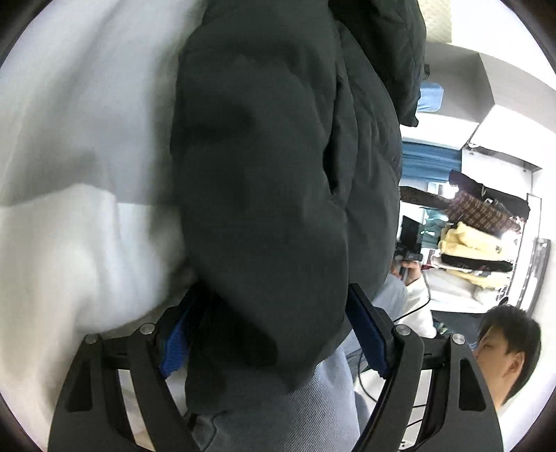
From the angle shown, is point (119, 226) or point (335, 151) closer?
point (119, 226)

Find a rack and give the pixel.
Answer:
(534, 223)

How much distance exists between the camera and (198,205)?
0.215 ft

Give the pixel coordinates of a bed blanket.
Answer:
[70, 243]

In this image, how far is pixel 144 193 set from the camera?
74 mm

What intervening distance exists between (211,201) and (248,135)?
24mm

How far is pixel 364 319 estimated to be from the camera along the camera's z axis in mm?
82

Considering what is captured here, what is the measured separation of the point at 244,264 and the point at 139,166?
5.7 centimetres

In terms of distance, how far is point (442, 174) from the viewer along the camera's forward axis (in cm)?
162.6

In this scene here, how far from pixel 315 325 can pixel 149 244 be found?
0.078 m

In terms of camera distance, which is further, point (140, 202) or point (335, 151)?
point (335, 151)

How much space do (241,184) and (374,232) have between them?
96 millimetres

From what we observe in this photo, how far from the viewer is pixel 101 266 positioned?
6.1 cm

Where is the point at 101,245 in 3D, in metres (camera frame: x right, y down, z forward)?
(-0.065, 0.006, 0.061)

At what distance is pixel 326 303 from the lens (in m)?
0.082

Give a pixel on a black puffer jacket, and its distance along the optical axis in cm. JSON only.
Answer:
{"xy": [278, 173], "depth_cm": 6.6}

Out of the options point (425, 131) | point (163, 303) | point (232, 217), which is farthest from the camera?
point (425, 131)

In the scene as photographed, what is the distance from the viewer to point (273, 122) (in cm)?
6.3

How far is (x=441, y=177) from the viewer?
5.365 ft

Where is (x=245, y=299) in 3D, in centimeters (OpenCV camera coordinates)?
(-1.0, 2.5, 7.1)
